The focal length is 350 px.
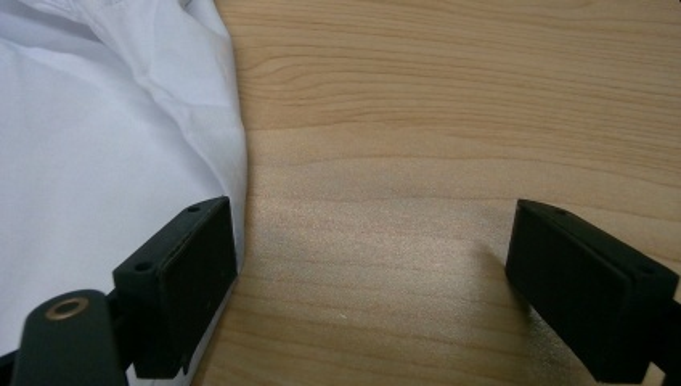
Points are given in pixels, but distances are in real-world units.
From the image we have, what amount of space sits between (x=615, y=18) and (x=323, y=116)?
0.14 meters

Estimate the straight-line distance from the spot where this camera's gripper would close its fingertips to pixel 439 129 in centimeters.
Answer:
4.3

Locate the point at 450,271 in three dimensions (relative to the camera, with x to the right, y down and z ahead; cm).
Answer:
(3.2, 2.3, 10.1)

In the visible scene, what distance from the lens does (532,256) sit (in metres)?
0.08

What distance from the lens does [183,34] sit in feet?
0.41

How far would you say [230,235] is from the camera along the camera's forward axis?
0.08 m

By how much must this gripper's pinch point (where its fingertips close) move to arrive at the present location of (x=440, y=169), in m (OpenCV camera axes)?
(0.025, -0.014, 0.006)

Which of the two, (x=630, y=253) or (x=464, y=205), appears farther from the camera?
(x=464, y=205)

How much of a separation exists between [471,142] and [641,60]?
0.09m

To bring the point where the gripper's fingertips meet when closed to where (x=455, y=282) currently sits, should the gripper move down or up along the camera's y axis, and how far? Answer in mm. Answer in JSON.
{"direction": "down", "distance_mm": 19}

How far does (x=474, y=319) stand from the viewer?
0.10 m

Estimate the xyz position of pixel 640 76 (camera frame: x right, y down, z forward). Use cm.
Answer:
(12.0, -4.7, 13.9)

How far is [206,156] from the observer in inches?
4.26

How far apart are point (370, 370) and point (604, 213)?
8.8cm

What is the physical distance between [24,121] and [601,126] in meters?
0.21

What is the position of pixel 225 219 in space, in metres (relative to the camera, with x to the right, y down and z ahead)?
(-0.027, 0.006, 0.082)

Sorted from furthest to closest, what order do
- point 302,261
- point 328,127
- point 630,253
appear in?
point 328,127
point 302,261
point 630,253

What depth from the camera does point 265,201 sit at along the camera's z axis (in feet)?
0.37

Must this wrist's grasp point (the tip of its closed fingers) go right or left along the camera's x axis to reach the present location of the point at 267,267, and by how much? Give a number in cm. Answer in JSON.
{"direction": "left", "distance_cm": 3.0}

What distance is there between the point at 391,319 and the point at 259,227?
4.7 cm

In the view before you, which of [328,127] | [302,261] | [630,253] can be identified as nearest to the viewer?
[630,253]

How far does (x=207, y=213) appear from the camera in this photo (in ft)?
0.25

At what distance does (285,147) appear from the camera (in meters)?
0.12

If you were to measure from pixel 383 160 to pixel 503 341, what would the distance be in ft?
0.21

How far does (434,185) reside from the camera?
0.379ft

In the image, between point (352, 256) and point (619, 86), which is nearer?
point (352, 256)

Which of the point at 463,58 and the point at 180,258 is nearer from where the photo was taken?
the point at 180,258
